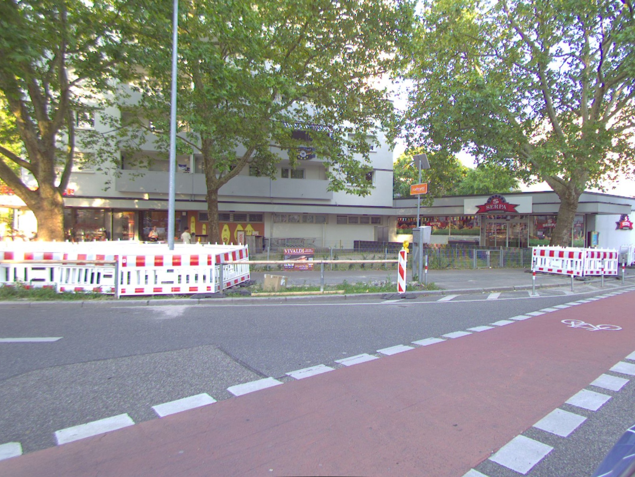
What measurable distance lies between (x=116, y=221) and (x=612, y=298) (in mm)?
27073

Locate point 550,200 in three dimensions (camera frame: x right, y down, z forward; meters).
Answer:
(15.16, -2.39, 25.39)

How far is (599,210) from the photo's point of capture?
78.6 feet

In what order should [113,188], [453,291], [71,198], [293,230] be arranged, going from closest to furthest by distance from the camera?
[453,291] → [71,198] → [113,188] → [293,230]

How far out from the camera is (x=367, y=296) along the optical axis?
996 cm

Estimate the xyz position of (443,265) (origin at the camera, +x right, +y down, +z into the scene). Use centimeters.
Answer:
(544, 112, 1700)

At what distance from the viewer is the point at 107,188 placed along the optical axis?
86.9ft

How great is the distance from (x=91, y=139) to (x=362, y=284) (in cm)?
1883

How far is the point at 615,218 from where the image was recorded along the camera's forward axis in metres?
27.4

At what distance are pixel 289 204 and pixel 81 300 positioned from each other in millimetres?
20081

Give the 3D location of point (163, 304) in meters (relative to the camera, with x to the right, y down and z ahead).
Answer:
(-3.37, 1.38, 8.70)

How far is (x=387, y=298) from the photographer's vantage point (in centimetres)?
960

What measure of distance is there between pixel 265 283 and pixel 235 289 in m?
0.93

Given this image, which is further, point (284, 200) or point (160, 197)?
point (284, 200)

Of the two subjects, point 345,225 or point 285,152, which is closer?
point 285,152

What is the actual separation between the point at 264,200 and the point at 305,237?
160 inches

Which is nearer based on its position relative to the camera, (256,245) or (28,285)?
(28,285)

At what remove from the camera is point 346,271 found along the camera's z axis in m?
15.0

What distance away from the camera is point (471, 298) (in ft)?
31.9

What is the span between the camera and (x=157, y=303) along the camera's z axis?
28.5 feet

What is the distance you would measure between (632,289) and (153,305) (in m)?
13.3

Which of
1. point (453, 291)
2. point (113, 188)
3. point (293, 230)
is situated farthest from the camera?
point (293, 230)

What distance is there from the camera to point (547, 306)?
852cm
